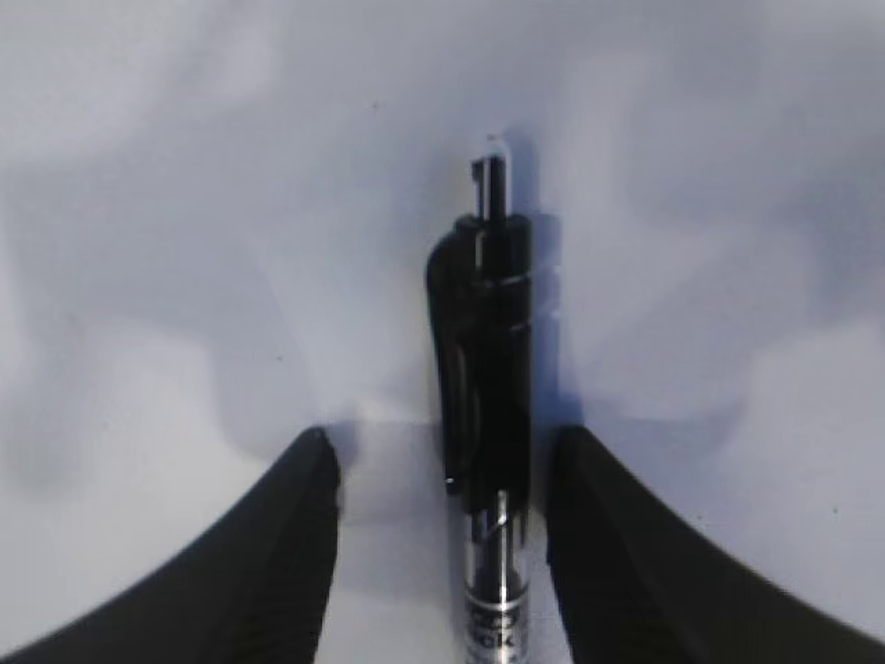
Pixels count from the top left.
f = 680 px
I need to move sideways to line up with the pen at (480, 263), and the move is 0.006m to the right.
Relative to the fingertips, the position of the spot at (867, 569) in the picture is lower.
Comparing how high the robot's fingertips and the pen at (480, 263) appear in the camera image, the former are lower.
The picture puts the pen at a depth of 0.098m.
